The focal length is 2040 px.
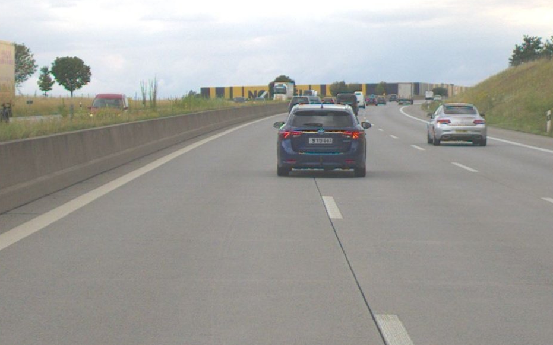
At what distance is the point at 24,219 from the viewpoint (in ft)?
82.5

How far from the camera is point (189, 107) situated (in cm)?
6957

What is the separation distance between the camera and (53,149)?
3149 centimetres

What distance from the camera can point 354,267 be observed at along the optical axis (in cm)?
1856

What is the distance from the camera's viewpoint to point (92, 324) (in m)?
13.9

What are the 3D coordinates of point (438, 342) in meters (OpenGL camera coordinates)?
(1.02, -1.08, -12.91)

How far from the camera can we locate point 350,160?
38.1 m

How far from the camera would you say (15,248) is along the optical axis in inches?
813

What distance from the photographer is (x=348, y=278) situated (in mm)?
17387

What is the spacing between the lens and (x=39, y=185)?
29.1 meters

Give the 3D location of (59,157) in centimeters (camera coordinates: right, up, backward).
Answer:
(-343, 23, -3218)
